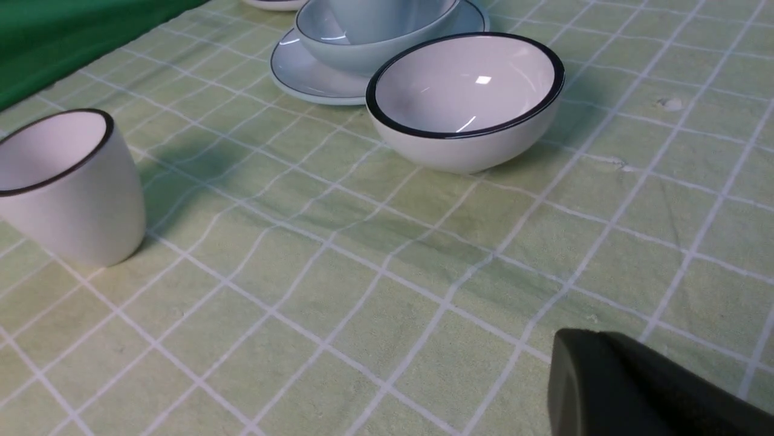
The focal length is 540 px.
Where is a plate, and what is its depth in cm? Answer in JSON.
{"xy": [321, 85], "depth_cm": 42.7}
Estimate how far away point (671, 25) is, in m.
0.419
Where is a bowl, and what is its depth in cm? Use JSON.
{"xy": [463, 94], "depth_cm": 35.2}
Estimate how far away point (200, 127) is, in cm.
43.1
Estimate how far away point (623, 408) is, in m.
0.077
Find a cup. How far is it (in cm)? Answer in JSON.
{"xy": [71, 188], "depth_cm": 27.8}
